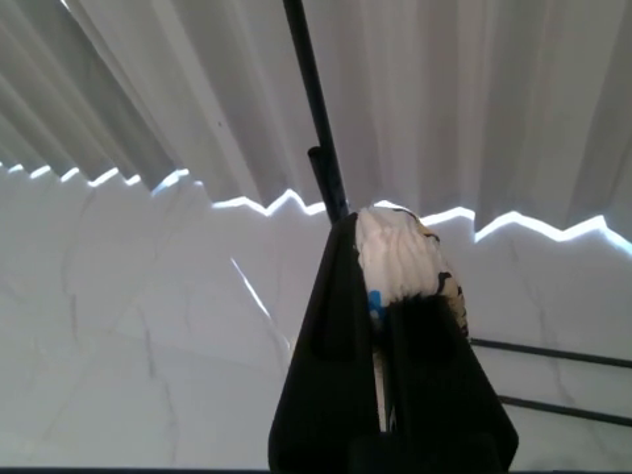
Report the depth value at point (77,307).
Approx. 1.53 m.

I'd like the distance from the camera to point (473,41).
Approx. 0.98 m.

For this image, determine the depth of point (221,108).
Approx. 1.33 m.

